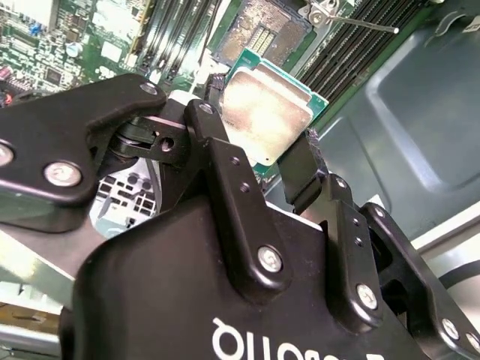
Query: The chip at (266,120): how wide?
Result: 1.8 in
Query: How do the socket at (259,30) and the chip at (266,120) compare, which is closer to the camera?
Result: the chip
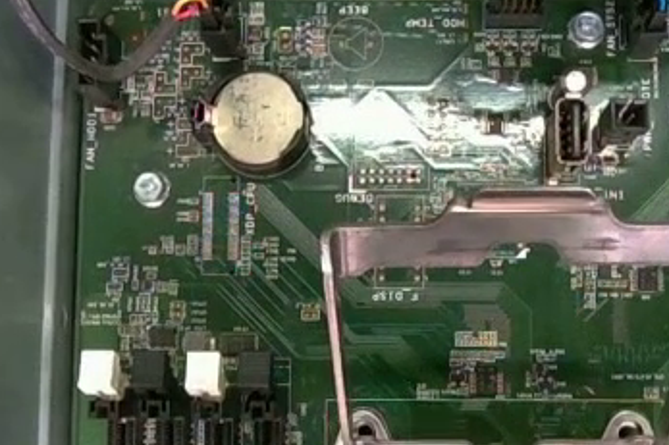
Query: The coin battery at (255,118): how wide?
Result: 1.0 in
